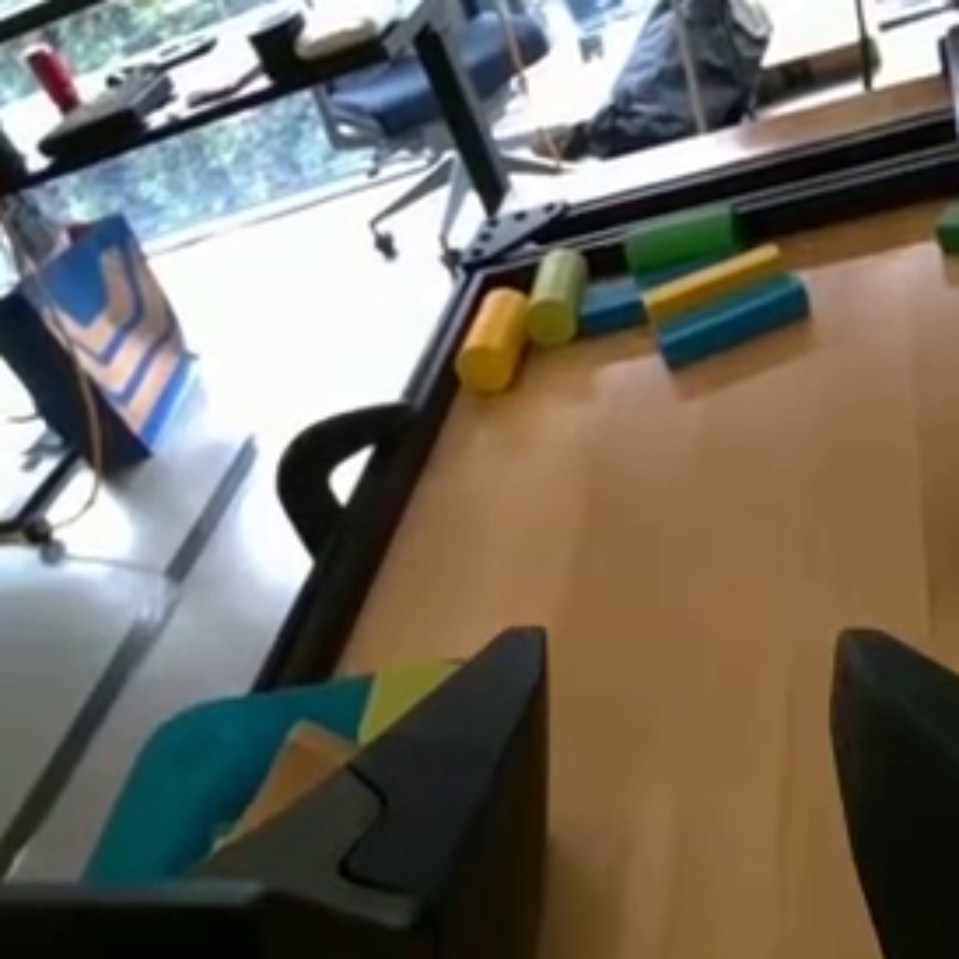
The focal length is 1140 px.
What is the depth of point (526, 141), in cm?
301.7
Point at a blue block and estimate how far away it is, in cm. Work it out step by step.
Pixel: (764, 306)
Edge pixels: (662, 349), (801, 292)
Apparent span = √((801 - 662)² + (349 - 292)²) = 150 px
Real span ≈ 7.2 cm
Distance from the camera = focal length × real span / apparent span = 1140 × 7.2 / 150 = 54.7 cm
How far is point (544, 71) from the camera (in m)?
3.290
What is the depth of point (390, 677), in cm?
32.1
